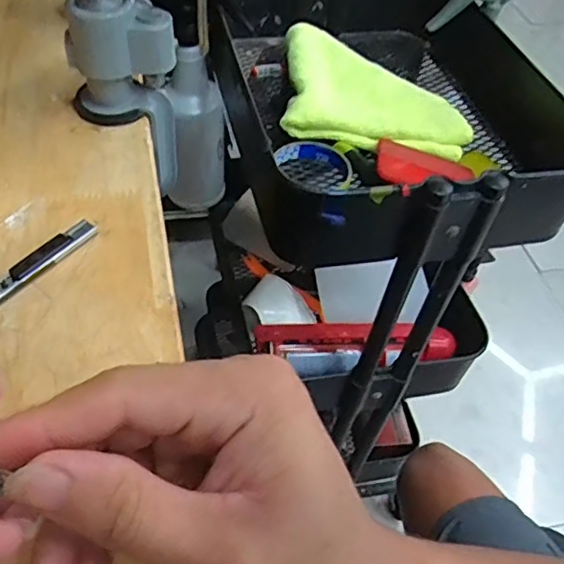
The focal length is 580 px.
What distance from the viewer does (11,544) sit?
146mm

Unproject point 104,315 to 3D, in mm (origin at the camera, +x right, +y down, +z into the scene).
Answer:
(-90, 17, 289)

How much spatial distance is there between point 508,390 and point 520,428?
0.10 m

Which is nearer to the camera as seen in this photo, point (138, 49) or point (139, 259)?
point (139, 259)

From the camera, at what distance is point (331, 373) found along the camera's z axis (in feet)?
2.40

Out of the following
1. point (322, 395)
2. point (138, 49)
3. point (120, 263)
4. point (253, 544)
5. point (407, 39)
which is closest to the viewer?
point (253, 544)

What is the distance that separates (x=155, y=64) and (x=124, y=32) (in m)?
0.03

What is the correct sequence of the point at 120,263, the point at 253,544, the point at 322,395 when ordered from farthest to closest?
the point at 322,395
the point at 120,263
the point at 253,544

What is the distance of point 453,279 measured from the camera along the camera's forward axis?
0.58m

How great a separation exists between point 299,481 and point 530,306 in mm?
1455

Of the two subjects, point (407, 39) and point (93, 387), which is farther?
point (407, 39)

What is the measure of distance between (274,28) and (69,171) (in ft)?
1.69

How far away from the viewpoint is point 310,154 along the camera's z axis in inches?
24.68

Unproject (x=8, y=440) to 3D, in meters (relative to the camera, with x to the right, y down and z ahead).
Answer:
(-0.077, 0.045, 0.156)

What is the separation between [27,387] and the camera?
26.0 cm

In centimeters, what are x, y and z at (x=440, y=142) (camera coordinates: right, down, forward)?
(16.1, -14.1, 63.0)

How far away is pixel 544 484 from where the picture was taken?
116.0 cm

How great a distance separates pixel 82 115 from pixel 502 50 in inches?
18.49

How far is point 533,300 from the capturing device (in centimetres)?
148.7

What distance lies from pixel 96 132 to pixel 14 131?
5.4cm

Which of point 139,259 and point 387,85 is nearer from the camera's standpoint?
point 139,259

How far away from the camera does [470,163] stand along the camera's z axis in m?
0.63

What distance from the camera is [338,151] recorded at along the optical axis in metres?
0.62
